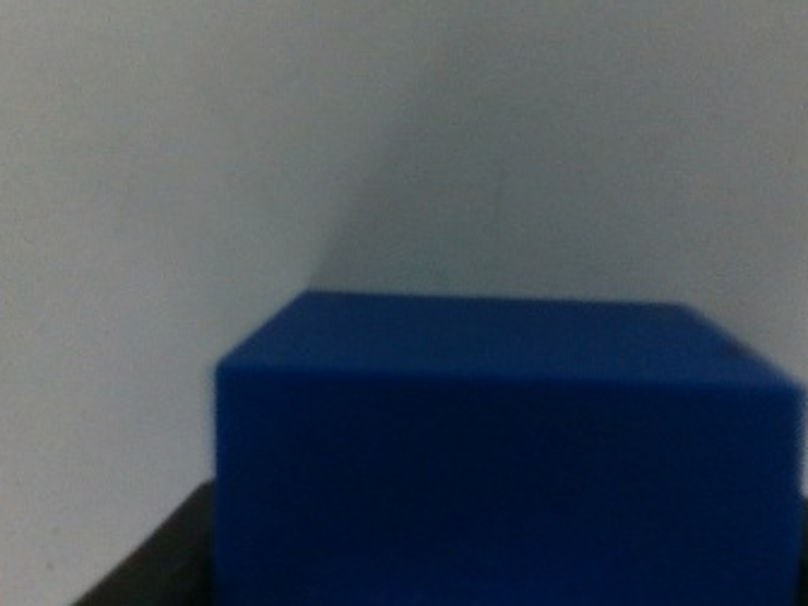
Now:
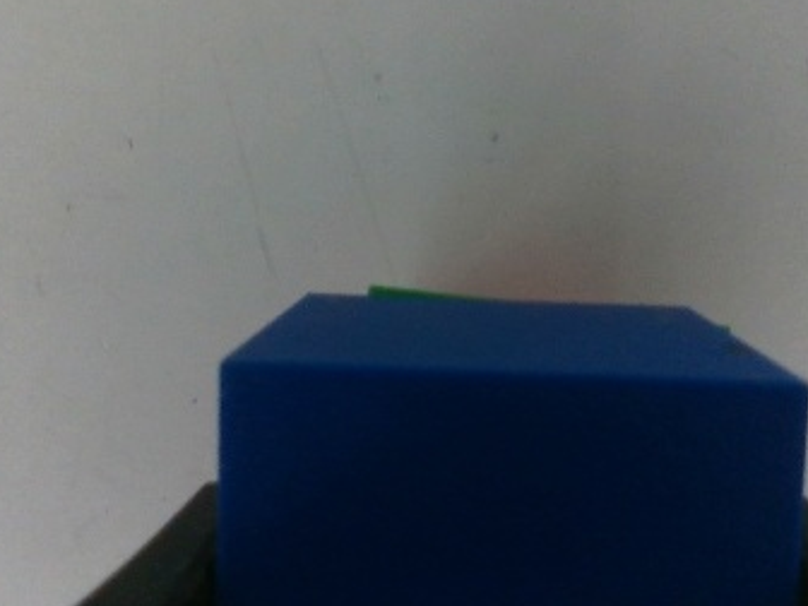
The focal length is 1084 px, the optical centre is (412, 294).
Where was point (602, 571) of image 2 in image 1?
moved
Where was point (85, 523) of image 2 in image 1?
out of view
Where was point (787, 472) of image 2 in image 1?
on the gripper
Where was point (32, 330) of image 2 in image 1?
out of view
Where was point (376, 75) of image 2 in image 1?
out of view
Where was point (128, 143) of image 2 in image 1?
out of view
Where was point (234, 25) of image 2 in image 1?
out of view
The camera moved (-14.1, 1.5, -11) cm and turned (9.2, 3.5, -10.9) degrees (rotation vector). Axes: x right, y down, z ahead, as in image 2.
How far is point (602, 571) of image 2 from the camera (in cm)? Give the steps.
In image 1: it moved, so can't triangulate
Depth by eye: about 11.2 cm
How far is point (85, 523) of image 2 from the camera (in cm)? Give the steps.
In image 1: out of view, so can't triangulate
Depth by eye: about 23.6 cm
